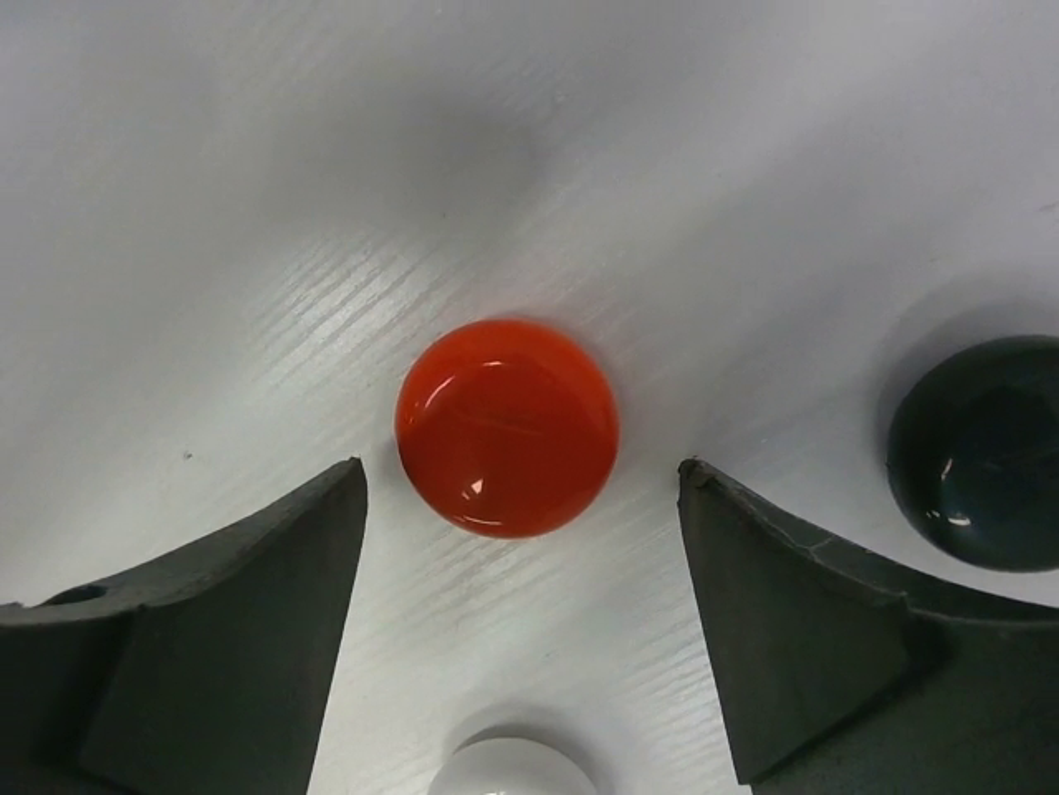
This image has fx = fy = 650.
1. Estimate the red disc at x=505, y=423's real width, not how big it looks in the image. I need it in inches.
approximately 1.9 in
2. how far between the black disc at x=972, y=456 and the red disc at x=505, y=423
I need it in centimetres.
approximately 9.1 cm
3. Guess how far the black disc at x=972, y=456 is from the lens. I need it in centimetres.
approximately 12.4 cm
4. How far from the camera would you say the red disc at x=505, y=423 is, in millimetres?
approximately 133 mm
